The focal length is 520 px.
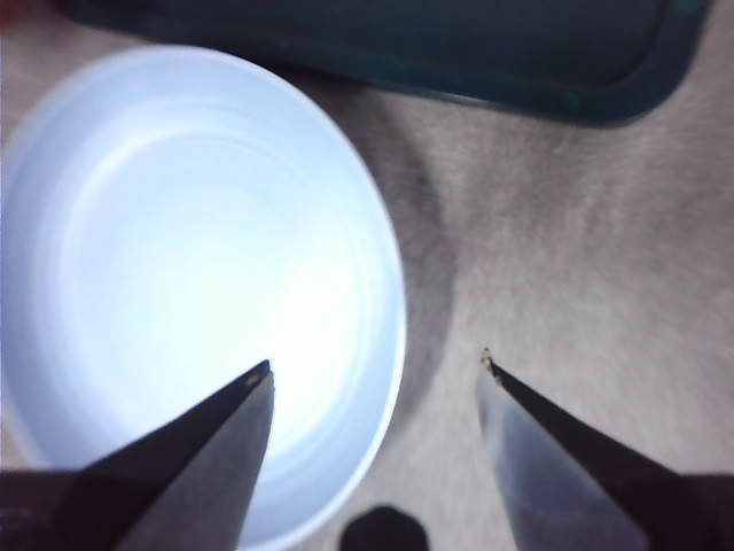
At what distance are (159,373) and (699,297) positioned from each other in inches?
8.42

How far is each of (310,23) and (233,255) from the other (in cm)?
9.6

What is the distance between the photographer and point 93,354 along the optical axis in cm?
24.3

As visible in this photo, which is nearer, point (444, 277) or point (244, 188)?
point (444, 277)

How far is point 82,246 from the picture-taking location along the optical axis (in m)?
0.238

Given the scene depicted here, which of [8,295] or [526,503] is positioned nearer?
[526,503]

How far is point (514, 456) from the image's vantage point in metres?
0.107

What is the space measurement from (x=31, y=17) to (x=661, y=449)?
1.036ft

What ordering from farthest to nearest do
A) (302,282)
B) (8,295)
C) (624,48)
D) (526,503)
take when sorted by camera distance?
(8,295) → (302,282) → (624,48) → (526,503)

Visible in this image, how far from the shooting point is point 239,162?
210 millimetres

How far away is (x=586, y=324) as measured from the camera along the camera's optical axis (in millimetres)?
177

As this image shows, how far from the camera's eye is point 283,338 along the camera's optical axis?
0.212 m

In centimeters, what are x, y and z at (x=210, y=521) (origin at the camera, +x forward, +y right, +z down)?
(9.2, -2.9, 4.4)

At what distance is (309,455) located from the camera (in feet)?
0.679

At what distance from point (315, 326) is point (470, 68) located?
11.2 centimetres

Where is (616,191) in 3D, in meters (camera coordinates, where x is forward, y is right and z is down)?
(0.172, 0.079, -0.027)

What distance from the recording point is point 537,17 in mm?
172
